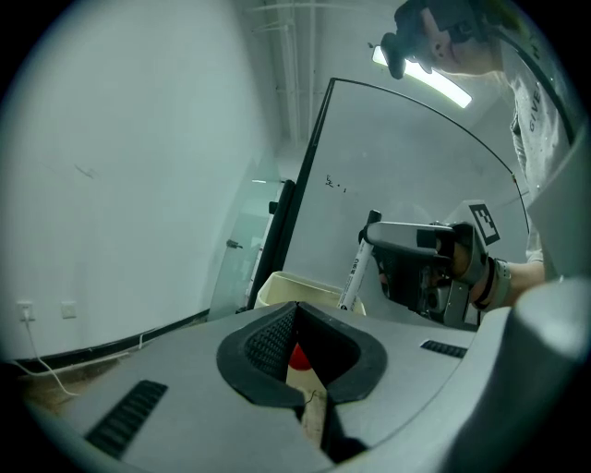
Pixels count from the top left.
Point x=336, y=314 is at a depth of 0.082m.
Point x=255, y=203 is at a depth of 2.145m.
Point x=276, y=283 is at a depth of 0.181m.
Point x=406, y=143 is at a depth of 0.293m.
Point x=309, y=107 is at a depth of 1.858m.
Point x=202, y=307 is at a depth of 1.461m.
